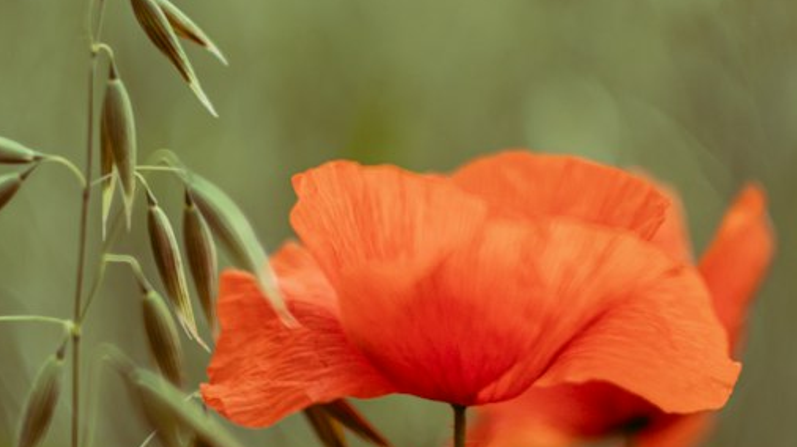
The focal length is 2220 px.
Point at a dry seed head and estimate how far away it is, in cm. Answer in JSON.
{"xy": [120, 136], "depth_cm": 29.6}
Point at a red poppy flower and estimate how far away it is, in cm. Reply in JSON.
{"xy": [473, 295], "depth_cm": 31.7}
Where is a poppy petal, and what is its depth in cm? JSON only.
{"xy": [577, 195], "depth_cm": 35.2}
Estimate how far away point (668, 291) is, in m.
0.323
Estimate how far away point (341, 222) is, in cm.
31.9
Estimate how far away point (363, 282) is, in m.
0.317
